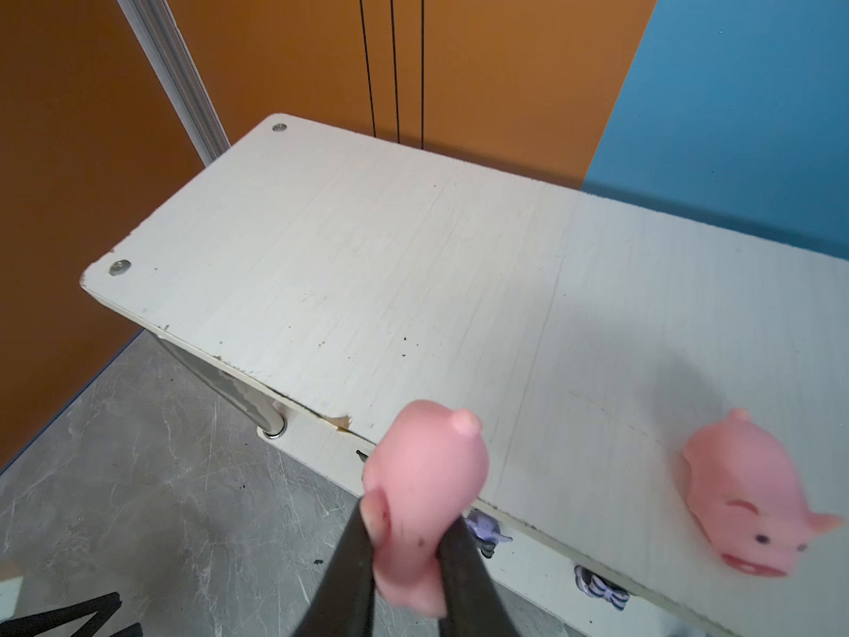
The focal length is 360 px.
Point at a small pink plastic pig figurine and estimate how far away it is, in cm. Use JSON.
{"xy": [744, 500], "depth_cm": 11.6}
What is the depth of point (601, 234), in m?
0.220
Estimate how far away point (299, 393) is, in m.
0.171
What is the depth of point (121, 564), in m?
0.434
